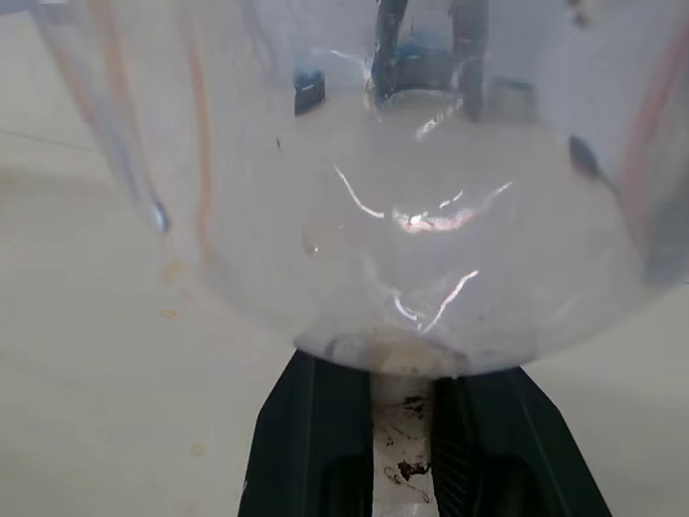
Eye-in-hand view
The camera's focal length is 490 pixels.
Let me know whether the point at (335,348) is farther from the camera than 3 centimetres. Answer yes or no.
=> yes
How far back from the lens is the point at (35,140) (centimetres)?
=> Estimated at 33.0 centimetres.
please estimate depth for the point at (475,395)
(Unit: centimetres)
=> Close to 6.7 centimetres.
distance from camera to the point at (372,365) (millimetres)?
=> Roughly 72 millimetres from the viewpoint.
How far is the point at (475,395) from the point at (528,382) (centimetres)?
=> About 0.9 centimetres, straight-line.
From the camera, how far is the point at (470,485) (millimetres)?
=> Somewhere near 65 millimetres.
